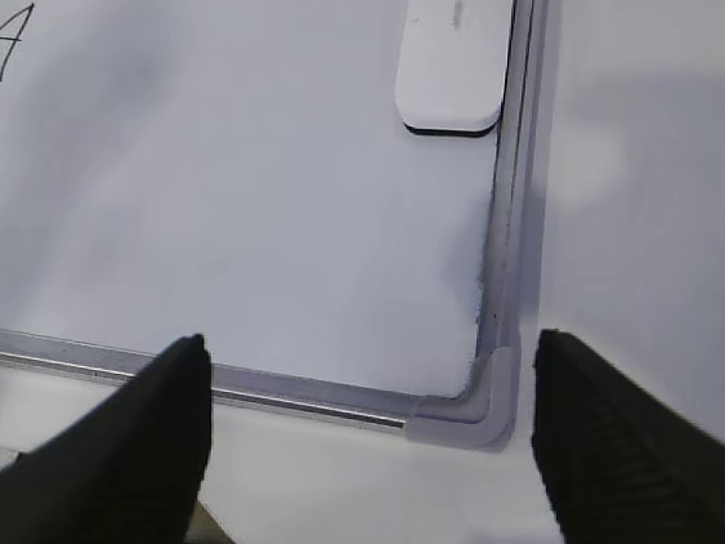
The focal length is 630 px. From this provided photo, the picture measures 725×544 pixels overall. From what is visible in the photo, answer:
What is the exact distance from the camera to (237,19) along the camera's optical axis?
0.44 m

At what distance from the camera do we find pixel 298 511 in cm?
31.0

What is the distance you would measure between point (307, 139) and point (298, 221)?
0.06m

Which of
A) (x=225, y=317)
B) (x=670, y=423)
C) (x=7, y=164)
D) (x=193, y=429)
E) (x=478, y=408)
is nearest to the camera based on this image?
(x=670, y=423)

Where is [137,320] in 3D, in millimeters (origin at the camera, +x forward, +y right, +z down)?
(351, -123, 26)

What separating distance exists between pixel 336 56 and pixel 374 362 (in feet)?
0.69

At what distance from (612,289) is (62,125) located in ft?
1.18

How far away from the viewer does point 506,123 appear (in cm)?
36.7

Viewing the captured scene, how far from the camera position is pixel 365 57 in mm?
408

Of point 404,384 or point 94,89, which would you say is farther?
point 94,89

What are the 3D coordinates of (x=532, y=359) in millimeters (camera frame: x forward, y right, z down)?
(324, 87, 44)

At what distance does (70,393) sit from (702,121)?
385 mm

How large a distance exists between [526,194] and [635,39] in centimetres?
13.5

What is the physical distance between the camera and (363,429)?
0.32 metres

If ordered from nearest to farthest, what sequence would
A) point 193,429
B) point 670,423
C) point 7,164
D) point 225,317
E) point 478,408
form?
1. point 670,423
2. point 193,429
3. point 478,408
4. point 225,317
5. point 7,164

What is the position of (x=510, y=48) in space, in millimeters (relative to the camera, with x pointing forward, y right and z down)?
(382, 91, -138)

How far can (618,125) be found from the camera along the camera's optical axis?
369 millimetres

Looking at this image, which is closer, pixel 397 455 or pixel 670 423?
pixel 670 423

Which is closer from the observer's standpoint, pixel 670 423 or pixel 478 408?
pixel 670 423

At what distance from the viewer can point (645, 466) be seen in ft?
0.25

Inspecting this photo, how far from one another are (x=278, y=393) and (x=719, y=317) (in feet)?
0.73

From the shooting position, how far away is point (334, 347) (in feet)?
1.08

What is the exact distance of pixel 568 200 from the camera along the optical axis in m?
0.35
